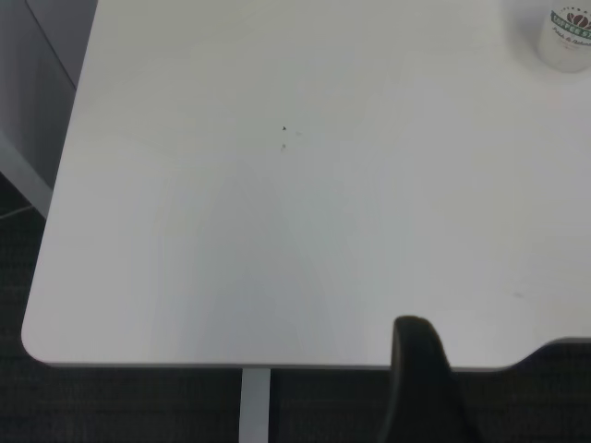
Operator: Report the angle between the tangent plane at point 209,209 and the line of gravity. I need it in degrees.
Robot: 90
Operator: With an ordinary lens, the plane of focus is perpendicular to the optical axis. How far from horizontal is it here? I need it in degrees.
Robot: 26
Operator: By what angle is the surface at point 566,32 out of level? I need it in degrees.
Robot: 89
